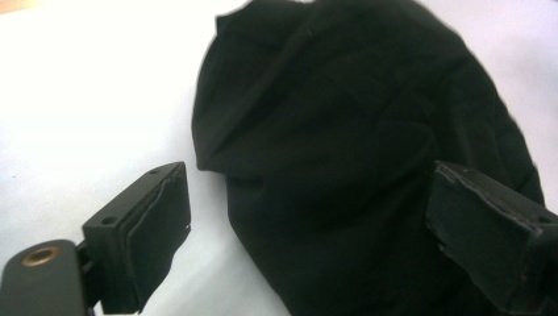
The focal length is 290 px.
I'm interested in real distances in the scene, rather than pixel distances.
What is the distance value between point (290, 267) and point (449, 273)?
5.4cm

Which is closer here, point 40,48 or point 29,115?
point 29,115

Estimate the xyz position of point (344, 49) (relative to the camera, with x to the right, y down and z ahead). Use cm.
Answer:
(2.8, -4.6, 12.0)

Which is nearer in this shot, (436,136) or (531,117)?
(436,136)

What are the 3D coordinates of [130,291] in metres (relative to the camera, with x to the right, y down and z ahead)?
(-0.033, 0.030, 0.064)

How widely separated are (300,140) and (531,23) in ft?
1.294

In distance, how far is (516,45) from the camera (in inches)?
11.79

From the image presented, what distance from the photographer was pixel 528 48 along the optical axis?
298mm

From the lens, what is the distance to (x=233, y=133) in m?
0.131

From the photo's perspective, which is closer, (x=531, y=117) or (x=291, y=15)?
(x=291, y=15)

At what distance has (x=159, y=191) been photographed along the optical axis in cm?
7.7

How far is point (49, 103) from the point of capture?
0.599 feet

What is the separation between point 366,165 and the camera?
105 mm

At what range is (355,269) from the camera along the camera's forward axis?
0.321 feet

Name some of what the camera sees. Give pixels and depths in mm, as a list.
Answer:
- dark folds (342, 132): 114 mm

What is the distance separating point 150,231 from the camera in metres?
0.071

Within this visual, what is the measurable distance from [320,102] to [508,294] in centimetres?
8.3

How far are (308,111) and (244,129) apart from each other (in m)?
0.031
